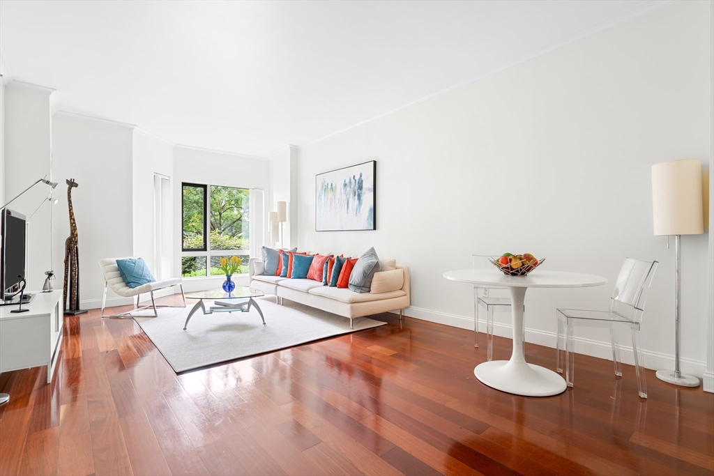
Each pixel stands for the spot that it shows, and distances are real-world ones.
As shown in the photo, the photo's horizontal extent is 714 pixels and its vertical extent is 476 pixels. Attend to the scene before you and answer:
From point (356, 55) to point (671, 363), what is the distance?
12.1ft

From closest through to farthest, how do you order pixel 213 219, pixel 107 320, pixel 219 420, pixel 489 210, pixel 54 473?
pixel 54 473, pixel 219 420, pixel 489 210, pixel 107 320, pixel 213 219

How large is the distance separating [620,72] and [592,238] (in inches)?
54.6

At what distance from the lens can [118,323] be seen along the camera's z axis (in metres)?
4.33

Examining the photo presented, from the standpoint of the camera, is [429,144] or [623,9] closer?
[623,9]

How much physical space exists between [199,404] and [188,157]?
576 cm

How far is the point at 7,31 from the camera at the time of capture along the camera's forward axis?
3.03 metres

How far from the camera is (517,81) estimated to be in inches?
139

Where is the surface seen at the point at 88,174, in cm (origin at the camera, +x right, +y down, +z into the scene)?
(-393, -93, 509)

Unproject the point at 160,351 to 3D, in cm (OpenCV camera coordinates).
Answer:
(-181, 105, 320)

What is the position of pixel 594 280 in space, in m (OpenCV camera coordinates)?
(1.52, 0.27, 2.22)

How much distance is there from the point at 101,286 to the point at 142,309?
0.77 m

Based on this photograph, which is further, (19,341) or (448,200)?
(448,200)

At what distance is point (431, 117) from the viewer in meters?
4.34

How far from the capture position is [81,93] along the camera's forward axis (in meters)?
4.30

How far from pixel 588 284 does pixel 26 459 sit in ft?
10.0

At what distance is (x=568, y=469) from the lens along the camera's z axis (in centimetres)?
154

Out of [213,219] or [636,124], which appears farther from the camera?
[213,219]

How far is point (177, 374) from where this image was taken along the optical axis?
2.67 m

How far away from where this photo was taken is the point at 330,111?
4891 mm

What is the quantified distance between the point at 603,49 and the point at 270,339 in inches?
159

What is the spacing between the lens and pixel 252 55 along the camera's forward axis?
3371 mm

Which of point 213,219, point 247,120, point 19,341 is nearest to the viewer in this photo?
point 19,341
